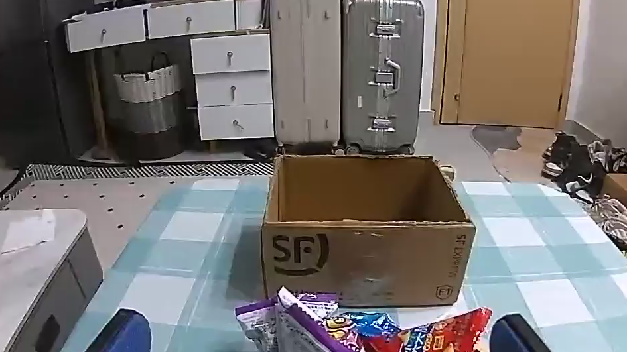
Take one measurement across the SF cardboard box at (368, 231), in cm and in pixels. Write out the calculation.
True span ≈ 19.9 cm
Opposite edges: (261, 231), (475, 231)
Apparent span = 475 - 261 = 214 px
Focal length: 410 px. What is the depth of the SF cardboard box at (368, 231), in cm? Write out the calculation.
Distance = focal length * true span / apparent span = 410 * 19.9 / 214 = 38.1 cm
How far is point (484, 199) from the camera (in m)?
0.63
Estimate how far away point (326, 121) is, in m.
1.87
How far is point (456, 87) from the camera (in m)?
2.38
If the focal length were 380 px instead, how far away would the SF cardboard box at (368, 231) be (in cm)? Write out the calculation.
Distance = focal length * true span / apparent span = 380 * 19.9 / 214 = 35.3 cm
